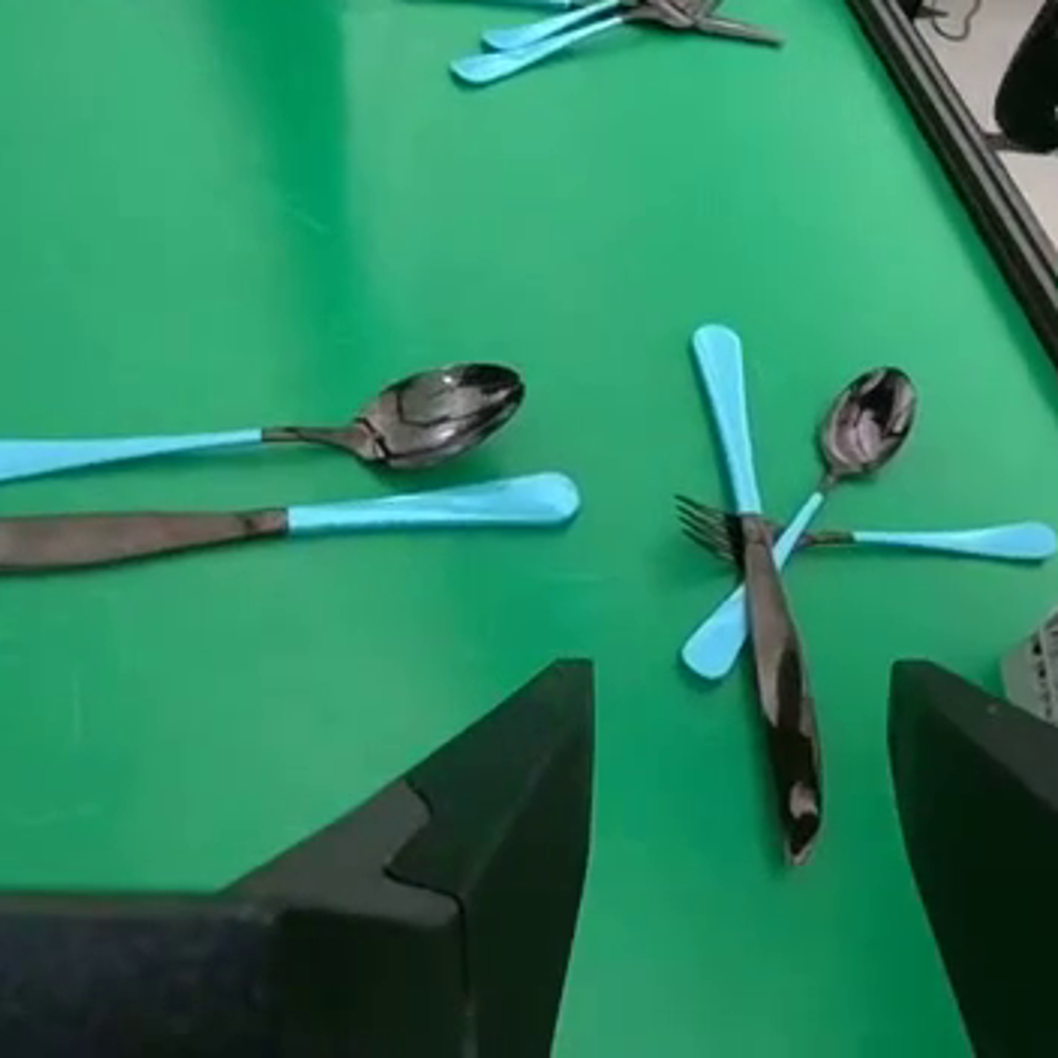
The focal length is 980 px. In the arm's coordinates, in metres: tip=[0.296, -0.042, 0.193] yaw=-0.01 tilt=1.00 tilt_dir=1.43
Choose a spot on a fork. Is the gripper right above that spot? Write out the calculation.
Fork: at (960, 542)
Spot straight below the gripper: (541, 1005)
Offset right in the picture ≈ 0.160 m
Offset up in the picture ≈ 0.180 m
Picture right, in the arm's axes = (cos(yaw), sin(yaw)) = (cos(-0.01), sin(-0.01)) = (1.000, -0.010)
Picture up, in the arm's axes = (-sin(yaw), cos(yaw)) = (0.010, 1.000)
Move = offset right * picture right + offset up * picture up = 0.160 * (1.000, -0.010) + 0.180 * (0.010, 1.000) = (0.162, 0.178) m
New position = tip + move = (0.296, -0.042) + (0.162, 0.178) = (0.458, 0.136) m
Length of the move = sqrt(0.162^2 + 0.178^2) = 0.241 m
Lined up (within 0.02 m)? 0.241 >= 0.02, so no
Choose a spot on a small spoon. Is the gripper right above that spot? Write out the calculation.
Small spoon: at (861, 461)
Spot straight below the gripper: (541, 1005)
Offset right in the picture ≈ 0.116 m
Offset up in the picture ≈ 0.207 m
Picture right, in the arm's axes = (cos(yaw), sin(yaw)) = (cos(-0.01), sin(-0.01)) = (1.000, -0.010)
Picture up, in the arm's axes = (-sin(yaw), cos(yaw)) = (0.010, 1.000)
Move = offset right * picture right + offset up * picture up = 0.116 * (1.000, -0.010) + 0.207 * (0.010, 1.000) = (0.118, 0.206) m
New position = tip + move = (0.296, -0.042) + (0.118, 0.206) = (0.414, 0.164) m
Length of the move = sqrt(0.118^2 + 0.206^2) = 0.237 m
Lined up (within 0.02 m)? 0.237 >= 0.02, so no
